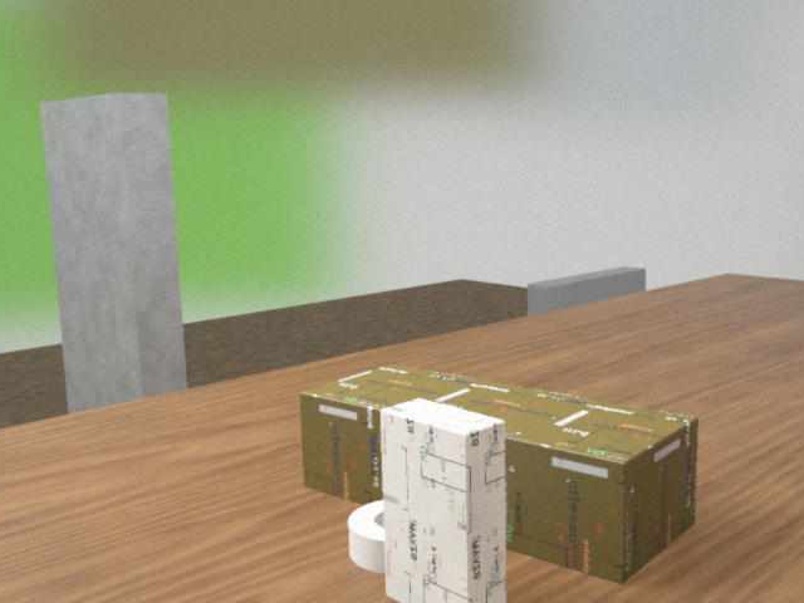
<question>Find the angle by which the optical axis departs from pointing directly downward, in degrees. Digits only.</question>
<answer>80</answer>
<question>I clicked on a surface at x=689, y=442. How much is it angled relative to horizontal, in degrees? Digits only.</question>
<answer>90</answer>
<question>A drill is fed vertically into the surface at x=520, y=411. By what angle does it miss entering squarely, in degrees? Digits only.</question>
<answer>0</answer>
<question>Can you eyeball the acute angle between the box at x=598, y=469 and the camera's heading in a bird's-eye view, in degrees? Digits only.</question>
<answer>49</answer>
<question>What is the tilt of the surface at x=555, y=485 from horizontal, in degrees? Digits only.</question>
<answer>90</answer>
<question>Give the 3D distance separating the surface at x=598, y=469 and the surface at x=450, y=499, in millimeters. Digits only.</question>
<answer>92</answer>
